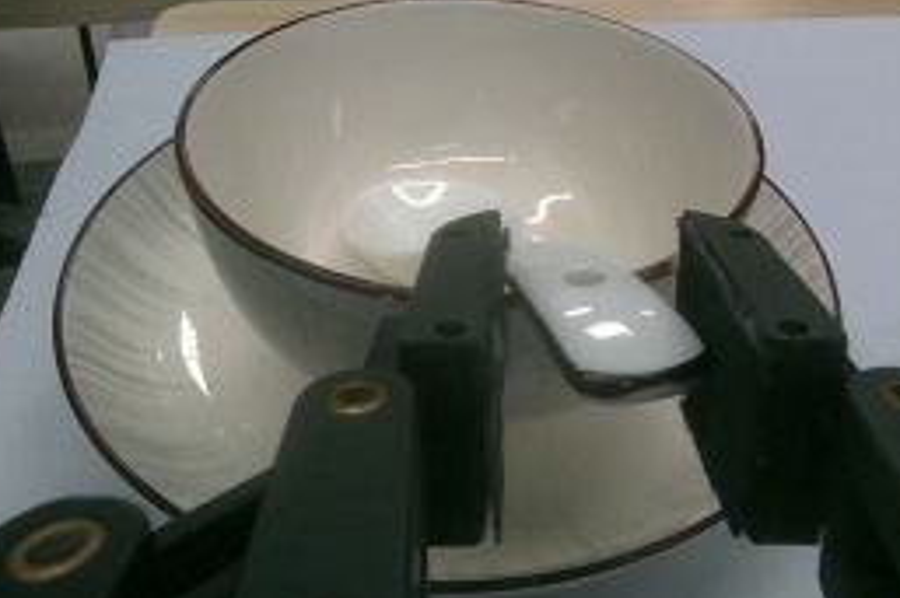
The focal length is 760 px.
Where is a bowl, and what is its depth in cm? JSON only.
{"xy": [516, 96], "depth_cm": 20.7}
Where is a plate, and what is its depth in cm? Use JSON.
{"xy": [180, 386], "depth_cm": 17.1}
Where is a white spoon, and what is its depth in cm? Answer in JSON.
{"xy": [625, 340], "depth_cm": 8.5}
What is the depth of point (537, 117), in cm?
20.7
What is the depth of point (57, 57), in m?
1.653
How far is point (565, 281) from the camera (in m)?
0.094
